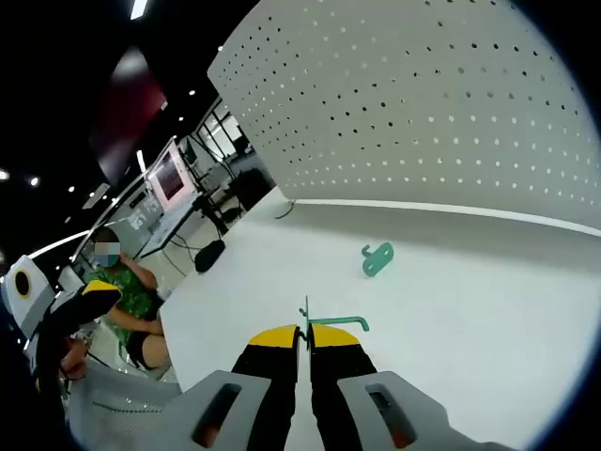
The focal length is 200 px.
depth from camera for the white table at [282, 282]
(Unit: meters) Return JSON.
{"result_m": 0.279}
what is distance of the small green mounting plate at [378, 258] to the camera
(Unit: meters) Return JSON.
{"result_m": 0.210}
Give the depth of the spot at pixel [422, 322] relative to the camera. (Unit: meters) Return JSON.
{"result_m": 0.144}
in the picture how much farther away the spot at pixel [271, 136] is than the spot at pixel [241, 302]
(Unit: meters) Return JSON.
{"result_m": 0.051}
